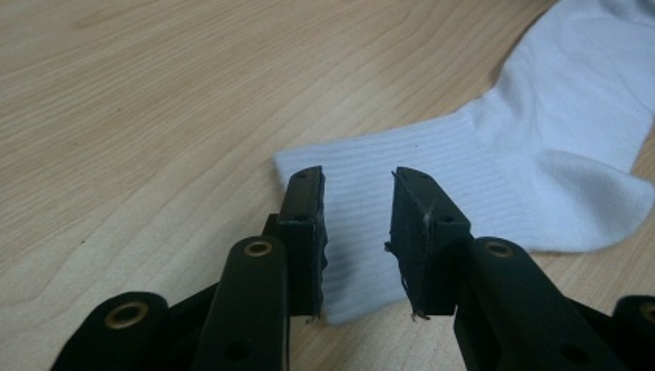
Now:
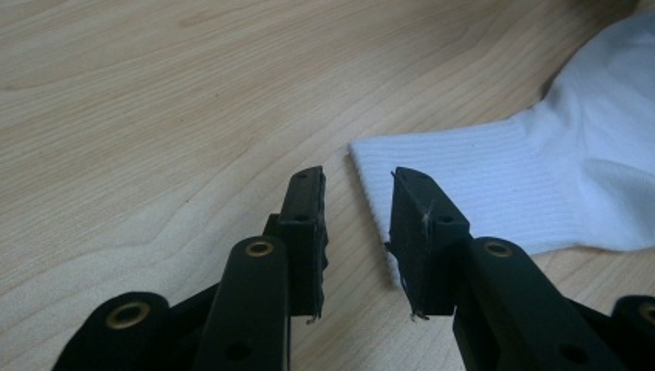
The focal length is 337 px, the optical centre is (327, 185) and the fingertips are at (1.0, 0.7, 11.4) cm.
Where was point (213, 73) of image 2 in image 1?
[114, 83]
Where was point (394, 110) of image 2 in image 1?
[328, 112]
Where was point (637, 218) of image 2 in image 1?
[595, 214]
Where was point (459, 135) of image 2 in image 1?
[401, 135]
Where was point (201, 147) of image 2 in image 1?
[100, 174]
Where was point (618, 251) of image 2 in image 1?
[577, 252]
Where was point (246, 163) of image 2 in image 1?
[156, 188]
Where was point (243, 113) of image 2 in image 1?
[150, 129]
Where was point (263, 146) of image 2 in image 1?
[175, 166]
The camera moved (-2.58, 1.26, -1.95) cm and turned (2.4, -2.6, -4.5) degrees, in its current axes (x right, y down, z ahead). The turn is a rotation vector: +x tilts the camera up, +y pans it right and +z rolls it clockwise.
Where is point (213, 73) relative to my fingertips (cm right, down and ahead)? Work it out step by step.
In image 1: (114, 83)
Lens distortion: small
Without the rotation = (114, 83) rotated by (-2.4, 2.6, 4.5) degrees = (145, 86)
Shift in x = 145 − 213 = -68 px
Pixels from centre = 145 − 327 = -182 px
Depth = (focal length × move right − pixels from centre × move ahead) ÷ shift = (337 × (-2.58) − (-182) × (-1.95)) ÷ (-68) = (-869.46 − 354.9) ÷ (-68) = -1224.36 ÷ (-68) = 18.0 cm
Right of the camera = (x − centre x) × depth ÷ focal length = (213 − 327) × 18.0 ÷ 337 = -6.1 cm
Down from the camera = (y − centre y) × depth ÷ focal length = (73 − 185) × 18.0 ÷ 337 = -6.0 cm
From the fingertips = (right, down, depth) − fingertips = (-6.1, -6.0, 18.0) − (1.0, 0.7, 11.4) = (-7.1, -6.7, 6.6) cm
Between the fingers? no
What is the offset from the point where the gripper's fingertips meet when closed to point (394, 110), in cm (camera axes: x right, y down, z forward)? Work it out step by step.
In image 1: (328, 112)
Lens distortion: small
Without the rotation = (328, 112) rotated by (-2.4, 2.6, 4.5) degrees = (348, 127)
Shift in x = 348 − 394 = -46 px
Pixels from centre = 348 − 327 = 21 px
Depth = (focal length × move right − pixels from centre × move ahead) ÷ shift = (337 × (-2.58) − 21 × (-1.95)) ÷ (-46) = (-869.46 − (-40.95)) ÷ (-46) = -828.51 ÷ (-46) = 18.0 cm
Right of the camera = (x − centre x) × depth ÷ focal length = (394 − 327) × 18.0 ÷ 337 = 3.6 cm
Down from the camera = (y − centre y) × depth ÷ focal length = (110 − 185) × 18.0 ÷ 337 = -4.0 cm
From the fingertips = (right, down, depth) − fingertips = (3.6, -4.0, 18.0) − (1.0, 0.7, 11.4) = (2.6, -4.7, 6.6) cm
Between the fingers? no
